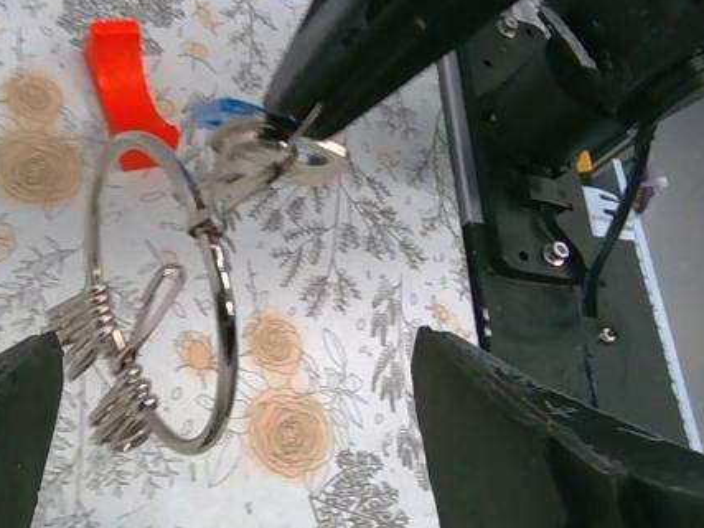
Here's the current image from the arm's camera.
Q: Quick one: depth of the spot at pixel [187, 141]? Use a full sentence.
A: The spot at pixel [187, 141] is at a depth of 365 mm.
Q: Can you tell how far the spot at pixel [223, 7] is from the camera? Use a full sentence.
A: The spot at pixel [223, 7] lies at roughly 418 mm from the camera.
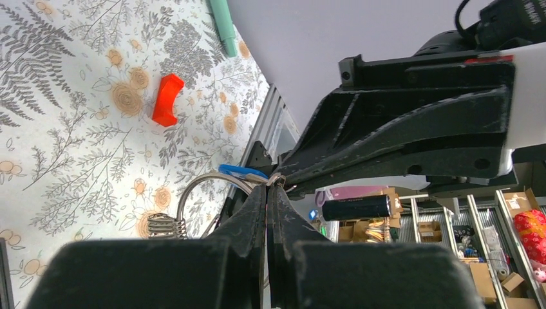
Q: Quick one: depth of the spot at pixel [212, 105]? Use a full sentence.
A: The spot at pixel [212, 105] is at a depth of 522 mm.
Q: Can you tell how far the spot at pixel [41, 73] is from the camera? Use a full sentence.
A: The spot at pixel [41, 73] lies at roughly 285 mm from the camera.
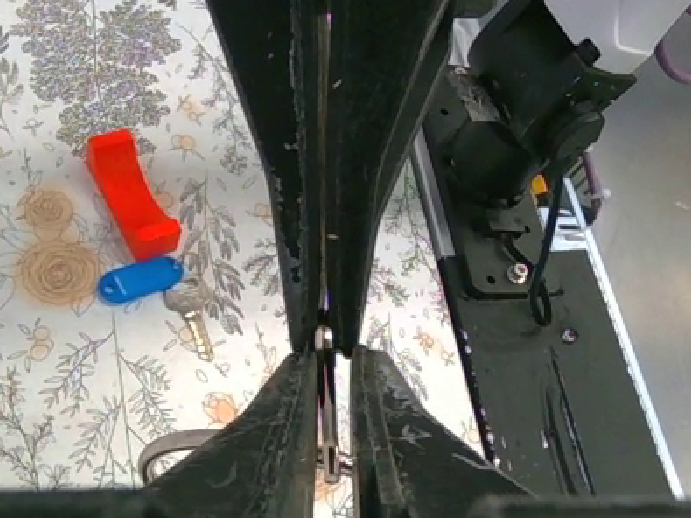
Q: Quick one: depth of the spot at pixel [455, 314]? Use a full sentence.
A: The spot at pixel [455, 314] is at a depth of 486 mm.
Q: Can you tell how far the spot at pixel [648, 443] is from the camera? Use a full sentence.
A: The spot at pixel [648, 443] lies at roughly 479 mm from the camera.
